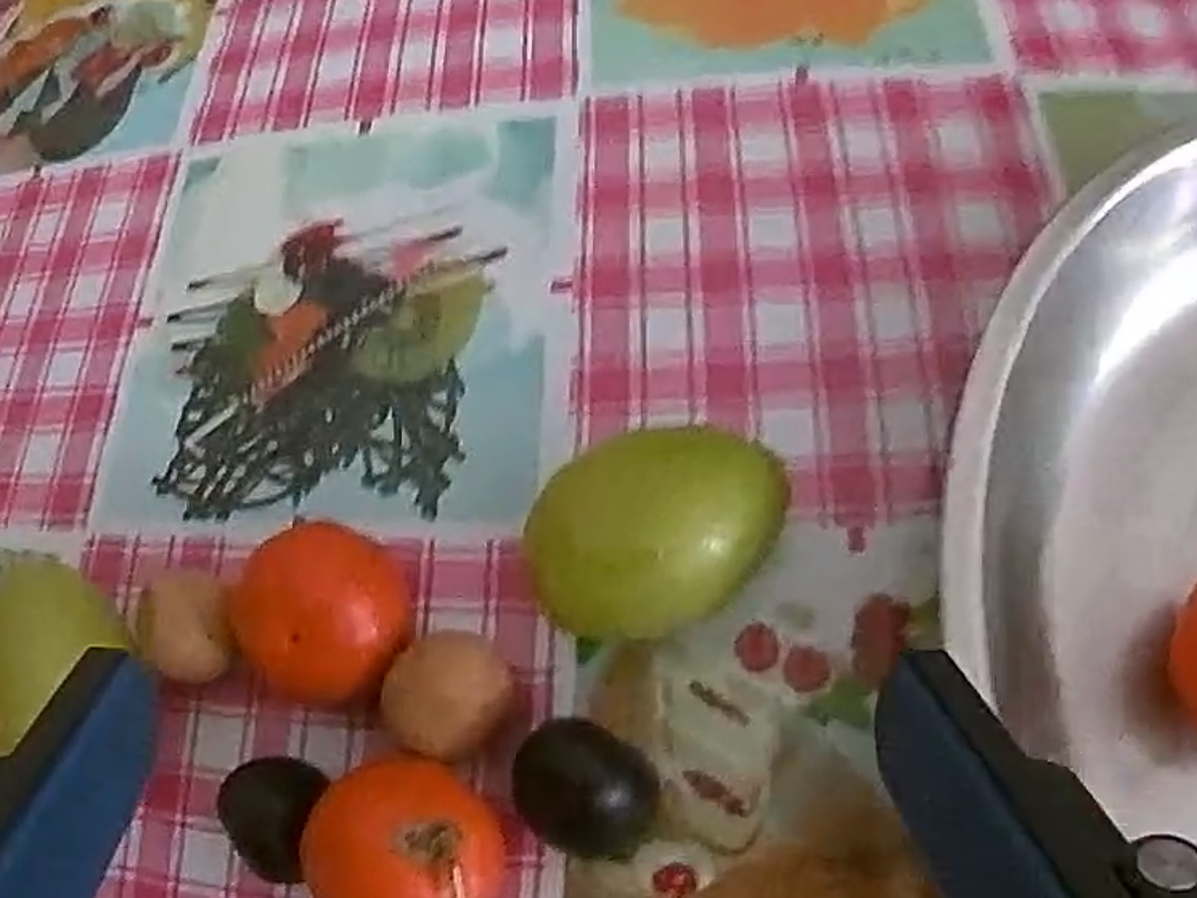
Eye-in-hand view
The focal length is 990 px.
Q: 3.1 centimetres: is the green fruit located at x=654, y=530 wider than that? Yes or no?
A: Yes
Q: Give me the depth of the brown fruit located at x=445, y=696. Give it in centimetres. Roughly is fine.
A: 18 centimetres
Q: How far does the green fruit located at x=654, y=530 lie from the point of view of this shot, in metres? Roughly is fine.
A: 0.17 metres
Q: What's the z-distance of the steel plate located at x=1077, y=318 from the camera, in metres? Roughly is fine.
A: 0.18 metres
